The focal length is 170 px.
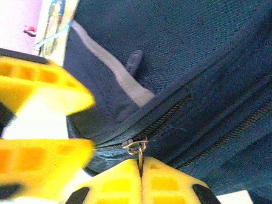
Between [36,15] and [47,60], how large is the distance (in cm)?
64.4

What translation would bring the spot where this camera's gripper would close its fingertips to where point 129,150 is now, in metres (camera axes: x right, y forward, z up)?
(-0.006, 0.008, 0.007)

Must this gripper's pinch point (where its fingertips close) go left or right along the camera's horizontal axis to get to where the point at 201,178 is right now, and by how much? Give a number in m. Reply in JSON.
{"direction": "right", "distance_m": 0.044}

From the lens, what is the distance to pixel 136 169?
77 millimetres

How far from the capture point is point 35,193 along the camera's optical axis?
0.073m

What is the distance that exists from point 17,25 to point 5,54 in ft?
2.015

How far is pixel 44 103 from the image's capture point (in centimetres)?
10.9

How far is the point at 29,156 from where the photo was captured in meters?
0.074

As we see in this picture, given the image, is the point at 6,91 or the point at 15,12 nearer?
the point at 6,91

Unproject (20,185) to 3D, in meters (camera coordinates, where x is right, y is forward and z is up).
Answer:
(-0.049, 0.069, -0.035)

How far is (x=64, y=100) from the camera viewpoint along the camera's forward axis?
0.362 ft

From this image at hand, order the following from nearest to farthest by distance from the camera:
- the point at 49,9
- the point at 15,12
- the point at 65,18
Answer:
the point at 65,18, the point at 49,9, the point at 15,12

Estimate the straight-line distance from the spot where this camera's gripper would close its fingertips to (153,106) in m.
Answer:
0.036

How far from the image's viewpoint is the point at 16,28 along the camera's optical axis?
22.09 inches

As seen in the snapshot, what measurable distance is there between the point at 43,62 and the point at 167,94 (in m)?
0.083

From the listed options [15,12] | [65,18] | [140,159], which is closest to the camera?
[140,159]

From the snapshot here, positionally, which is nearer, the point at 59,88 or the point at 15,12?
the point at 59,88

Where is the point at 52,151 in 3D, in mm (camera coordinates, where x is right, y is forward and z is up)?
(-41, 79, -24)

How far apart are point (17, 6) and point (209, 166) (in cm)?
73.0

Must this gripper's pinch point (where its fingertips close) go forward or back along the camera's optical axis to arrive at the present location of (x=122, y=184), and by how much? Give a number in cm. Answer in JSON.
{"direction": "back", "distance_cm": 2.5}

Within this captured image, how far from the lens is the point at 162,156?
11.4 centimetres

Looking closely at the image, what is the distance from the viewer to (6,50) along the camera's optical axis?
10.2cm

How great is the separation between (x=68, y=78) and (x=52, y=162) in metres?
0.054

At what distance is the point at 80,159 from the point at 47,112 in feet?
0.178

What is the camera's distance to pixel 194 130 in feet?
0.349

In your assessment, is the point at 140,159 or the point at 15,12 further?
the point at 15,12

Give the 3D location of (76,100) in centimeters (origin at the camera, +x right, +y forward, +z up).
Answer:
(-4.1, 11.2, 0.1)
